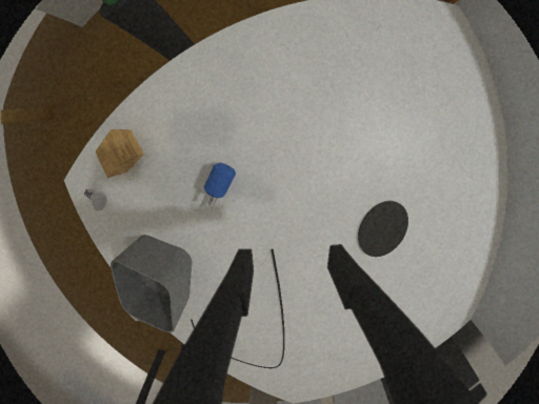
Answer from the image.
- How much space is there between your fingertips and the bolt, in centimeters?
- That's about 29.8 centimeters.
- depth of the block
I need it in centimeters.
- Maybe 16.8 centimeters.
- How much higher or lower than the tool line is the bin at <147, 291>, as seen by the wrist camera, in centimeters?
- You need 16.9 centimeters down.
- Along the gripper's pointing direction, would the coaster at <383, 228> lie beyond a 9 centimeters advance? Return a boolean.
- true
- Closer to the jaws, the plug or is it pixel <441, 210>?
- The plug is the nearer one.
- Am I, at my fingertips, closer than 10 centimeters to pixel <182, 189>? Return a boolean.
- false
- Camera view: the block left or right of the gripper?
- Looks like left.
- How far left or right should I steer the arm to line up with the bin, in centimeters?
- Just about 23.8 centimeters to the left.
